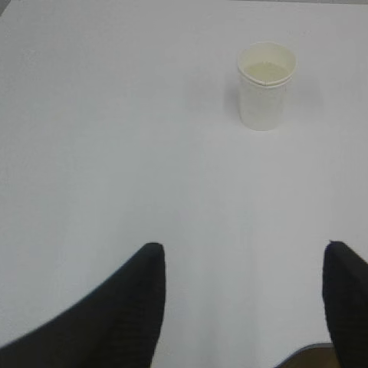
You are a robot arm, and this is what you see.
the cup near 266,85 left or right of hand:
right
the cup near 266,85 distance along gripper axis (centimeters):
31
